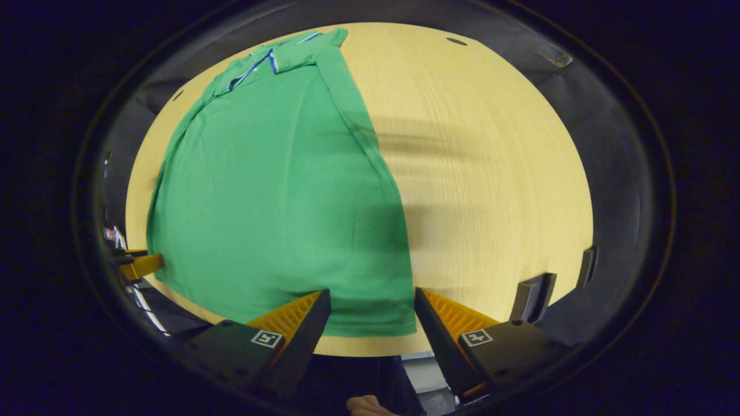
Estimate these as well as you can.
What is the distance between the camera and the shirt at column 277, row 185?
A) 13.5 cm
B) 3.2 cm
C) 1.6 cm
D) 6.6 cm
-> A) 13.5 cm
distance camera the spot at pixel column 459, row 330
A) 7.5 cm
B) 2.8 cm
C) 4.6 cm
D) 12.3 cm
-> A) 7.5 cm
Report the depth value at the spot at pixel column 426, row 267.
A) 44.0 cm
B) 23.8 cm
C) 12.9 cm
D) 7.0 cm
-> C) 12.9 cm
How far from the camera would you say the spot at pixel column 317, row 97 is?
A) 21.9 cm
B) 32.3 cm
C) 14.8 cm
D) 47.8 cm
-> C) 14.8 cm
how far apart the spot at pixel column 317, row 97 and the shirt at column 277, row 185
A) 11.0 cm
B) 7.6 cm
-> A) 11.0 cm
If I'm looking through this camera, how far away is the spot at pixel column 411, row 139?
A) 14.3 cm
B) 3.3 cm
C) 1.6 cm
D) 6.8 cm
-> A) 14.3 cm
